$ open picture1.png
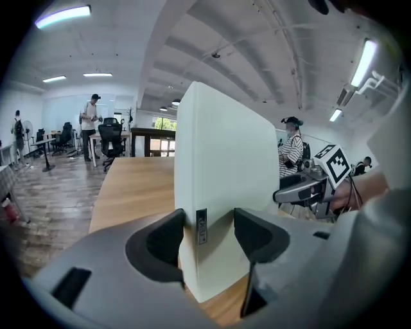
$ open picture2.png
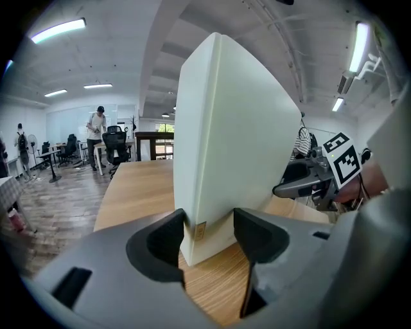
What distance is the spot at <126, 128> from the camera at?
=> about 281 centimeters
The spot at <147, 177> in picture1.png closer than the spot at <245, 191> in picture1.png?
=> no
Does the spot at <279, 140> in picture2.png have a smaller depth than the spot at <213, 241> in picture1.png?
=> no
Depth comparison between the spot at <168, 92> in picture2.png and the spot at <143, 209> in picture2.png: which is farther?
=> the spot at <168, 92> in picture2.png
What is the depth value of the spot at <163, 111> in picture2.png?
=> about 601 centimeters
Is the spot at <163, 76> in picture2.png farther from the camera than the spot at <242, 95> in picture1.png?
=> no
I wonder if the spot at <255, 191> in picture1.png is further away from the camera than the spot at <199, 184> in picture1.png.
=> yes
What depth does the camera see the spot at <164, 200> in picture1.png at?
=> about 40 centimeters
